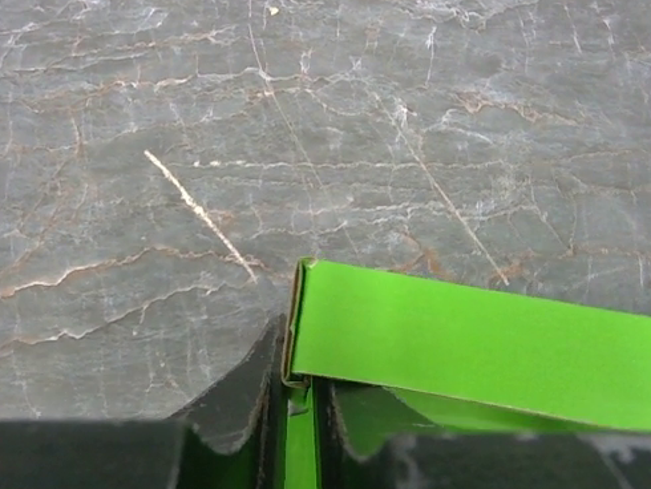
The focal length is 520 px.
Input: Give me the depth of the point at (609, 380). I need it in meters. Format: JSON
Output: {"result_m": 0.094}
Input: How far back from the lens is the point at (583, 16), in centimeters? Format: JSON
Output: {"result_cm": 23.4}
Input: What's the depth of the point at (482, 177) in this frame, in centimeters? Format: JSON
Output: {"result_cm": 20.2}
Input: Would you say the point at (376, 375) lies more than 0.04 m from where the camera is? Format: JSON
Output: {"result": true}
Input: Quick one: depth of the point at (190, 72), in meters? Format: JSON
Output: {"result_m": 0.217}
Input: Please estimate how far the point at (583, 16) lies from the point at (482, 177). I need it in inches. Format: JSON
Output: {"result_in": 3.8}
